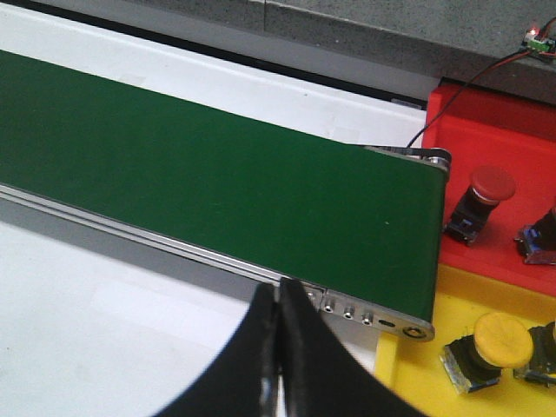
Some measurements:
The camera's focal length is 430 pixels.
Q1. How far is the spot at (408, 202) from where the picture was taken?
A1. Around 36.0 cm

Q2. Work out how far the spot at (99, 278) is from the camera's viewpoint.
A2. Around 38.0 cm

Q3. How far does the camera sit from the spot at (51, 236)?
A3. Around 40.2 cm

